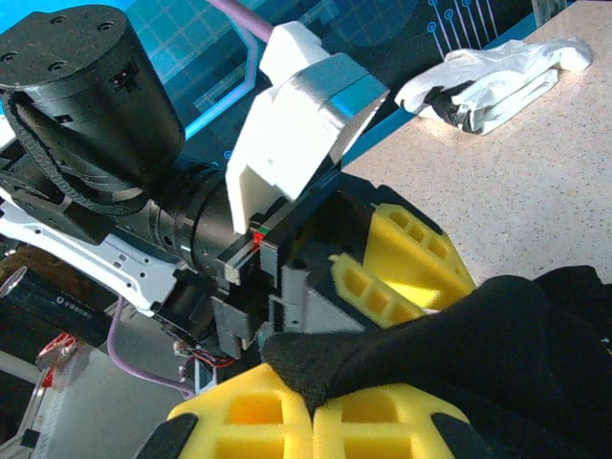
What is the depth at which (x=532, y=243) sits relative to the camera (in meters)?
0.404

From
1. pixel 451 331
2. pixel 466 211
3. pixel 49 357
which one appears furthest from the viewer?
pixel 49 357

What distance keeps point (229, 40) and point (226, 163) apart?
0.713 feet

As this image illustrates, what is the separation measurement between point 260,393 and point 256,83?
67.1 centimetres

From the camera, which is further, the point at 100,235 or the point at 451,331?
the point at 100,235

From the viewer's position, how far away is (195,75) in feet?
2.084

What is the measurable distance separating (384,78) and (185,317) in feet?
1.852

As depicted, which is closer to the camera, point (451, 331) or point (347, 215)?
point (451, 331)

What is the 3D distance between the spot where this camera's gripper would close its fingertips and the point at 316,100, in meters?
0.079

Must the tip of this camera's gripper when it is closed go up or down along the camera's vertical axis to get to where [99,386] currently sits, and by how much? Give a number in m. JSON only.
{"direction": "down", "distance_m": 0.250}

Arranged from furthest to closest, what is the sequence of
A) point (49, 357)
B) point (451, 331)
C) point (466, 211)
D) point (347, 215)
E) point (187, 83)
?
1. point (49, 357)
2. point (187, 83)
3. point (466, 211)
4. point (347, 215)
5. point (451, 331)

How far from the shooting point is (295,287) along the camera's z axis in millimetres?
144

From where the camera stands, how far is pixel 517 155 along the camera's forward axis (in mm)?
494

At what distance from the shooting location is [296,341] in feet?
0.271

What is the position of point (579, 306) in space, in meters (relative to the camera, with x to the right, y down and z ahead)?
(0.231, 0.062, 0.314)

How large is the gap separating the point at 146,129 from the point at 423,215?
0.443 ft

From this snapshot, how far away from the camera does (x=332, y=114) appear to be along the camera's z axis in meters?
0.115

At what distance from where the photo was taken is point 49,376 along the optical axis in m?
0.783

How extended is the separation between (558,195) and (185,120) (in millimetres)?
588

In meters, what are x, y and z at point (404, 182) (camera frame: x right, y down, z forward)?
(0.151, -0.080, 0.587)

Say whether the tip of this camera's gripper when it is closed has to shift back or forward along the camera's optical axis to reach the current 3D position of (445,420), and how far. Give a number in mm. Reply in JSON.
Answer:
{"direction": "back", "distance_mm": 33}

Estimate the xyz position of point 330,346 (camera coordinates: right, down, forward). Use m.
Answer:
(0.005, 0.023, 0.077)

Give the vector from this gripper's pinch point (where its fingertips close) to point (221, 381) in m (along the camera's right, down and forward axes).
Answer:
(-0.121, 0.170, 0.423)

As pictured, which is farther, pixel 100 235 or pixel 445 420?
pixel 100 235

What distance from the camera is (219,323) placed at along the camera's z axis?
16.5 cm

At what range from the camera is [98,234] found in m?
0.224

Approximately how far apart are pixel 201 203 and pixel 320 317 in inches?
3.28
